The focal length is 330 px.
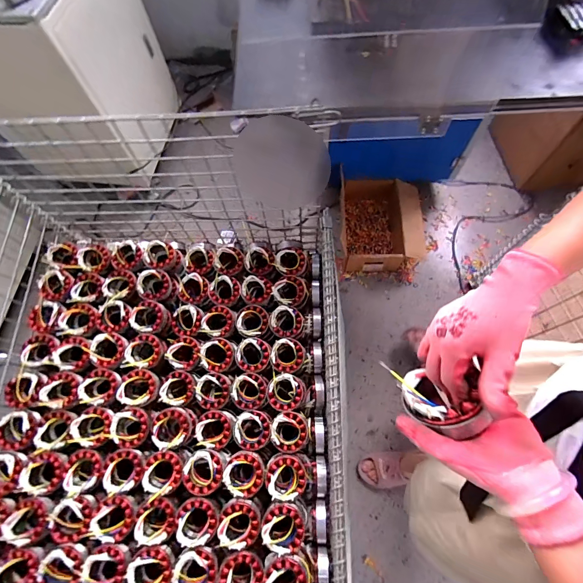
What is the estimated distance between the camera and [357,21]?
68.2 cm

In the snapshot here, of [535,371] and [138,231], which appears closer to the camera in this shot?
[535,371]

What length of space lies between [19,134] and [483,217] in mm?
1560

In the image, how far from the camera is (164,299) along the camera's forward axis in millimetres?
901

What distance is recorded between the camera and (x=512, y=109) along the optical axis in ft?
2.20

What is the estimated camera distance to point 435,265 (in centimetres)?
136.2

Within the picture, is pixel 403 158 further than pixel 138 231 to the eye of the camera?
Yes

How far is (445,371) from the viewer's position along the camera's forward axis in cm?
33.5

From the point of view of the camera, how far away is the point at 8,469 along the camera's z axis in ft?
2.43

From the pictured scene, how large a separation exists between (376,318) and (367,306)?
58mm

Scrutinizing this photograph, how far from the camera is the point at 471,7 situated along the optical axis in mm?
736

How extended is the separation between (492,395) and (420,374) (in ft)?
0.27

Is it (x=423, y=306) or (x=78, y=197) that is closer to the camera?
(x=78, y=197)

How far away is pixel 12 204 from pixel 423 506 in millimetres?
1175

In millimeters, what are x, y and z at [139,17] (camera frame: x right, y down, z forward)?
(-585, -1053, 1280)

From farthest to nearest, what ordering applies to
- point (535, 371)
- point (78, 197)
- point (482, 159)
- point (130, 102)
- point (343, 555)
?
point (482, 159), point (130, 102), point (78, 197), point (343, 555), point (535, 371)

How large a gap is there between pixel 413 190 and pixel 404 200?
57 mm

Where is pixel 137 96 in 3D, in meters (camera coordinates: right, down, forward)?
(-0.560, -0.709, 1.214)

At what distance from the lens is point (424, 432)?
1.092ft

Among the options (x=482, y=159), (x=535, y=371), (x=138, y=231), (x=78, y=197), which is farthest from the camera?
(x=482, y=159)

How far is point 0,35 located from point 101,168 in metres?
0.62

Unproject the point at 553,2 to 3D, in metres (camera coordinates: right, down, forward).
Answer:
(0.509, -0.561, 0.646)

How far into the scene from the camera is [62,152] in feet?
2.25
